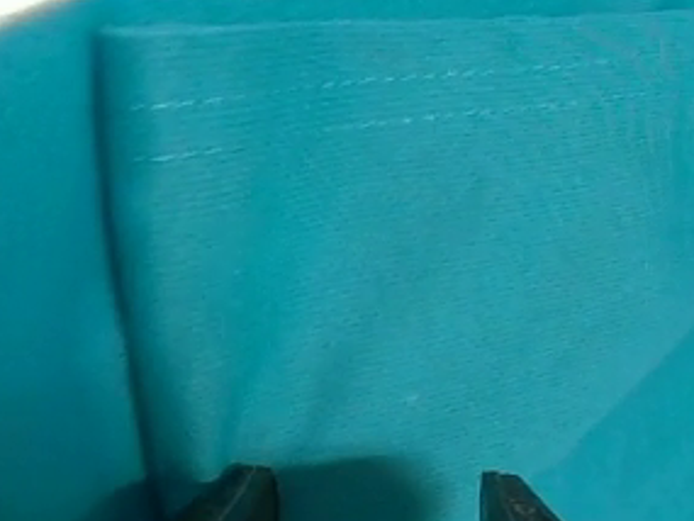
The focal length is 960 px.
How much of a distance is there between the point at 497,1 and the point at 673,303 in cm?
7.5

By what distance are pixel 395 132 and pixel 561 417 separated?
70mm

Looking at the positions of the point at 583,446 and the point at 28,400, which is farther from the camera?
the point at 583,446

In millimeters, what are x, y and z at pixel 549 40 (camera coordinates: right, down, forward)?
(35, -38, 170)

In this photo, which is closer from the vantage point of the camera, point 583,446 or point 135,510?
point 135,510

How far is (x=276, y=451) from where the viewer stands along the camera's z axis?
0.143 metres

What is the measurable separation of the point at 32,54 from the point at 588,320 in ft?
0.367

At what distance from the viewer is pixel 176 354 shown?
130 mm

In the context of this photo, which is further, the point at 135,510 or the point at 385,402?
the point at 385,402

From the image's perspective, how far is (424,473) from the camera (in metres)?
0.162

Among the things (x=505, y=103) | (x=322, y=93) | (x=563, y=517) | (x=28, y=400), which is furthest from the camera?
(x=563, y=517)

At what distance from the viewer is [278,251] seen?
0.455 feet

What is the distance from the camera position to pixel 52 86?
11.9 cm

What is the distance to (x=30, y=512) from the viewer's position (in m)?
0.122

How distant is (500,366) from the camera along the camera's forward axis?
0.171 metres

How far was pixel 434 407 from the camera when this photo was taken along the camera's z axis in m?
0.161

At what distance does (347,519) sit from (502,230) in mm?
56

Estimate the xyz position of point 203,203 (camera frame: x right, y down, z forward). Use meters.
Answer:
(-0.019, -0.007, 0.130)

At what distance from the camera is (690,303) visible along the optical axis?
8.05 inches

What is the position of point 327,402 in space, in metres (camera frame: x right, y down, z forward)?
(-0.003, 0.022, 0.147)

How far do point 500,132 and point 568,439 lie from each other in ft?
0.209

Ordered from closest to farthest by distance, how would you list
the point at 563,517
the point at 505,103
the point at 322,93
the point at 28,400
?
1. the point at 28,400
2. the point at 322,93
3. the point at 505,103
4. the point at 563,517

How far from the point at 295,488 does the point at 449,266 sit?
4.4cm
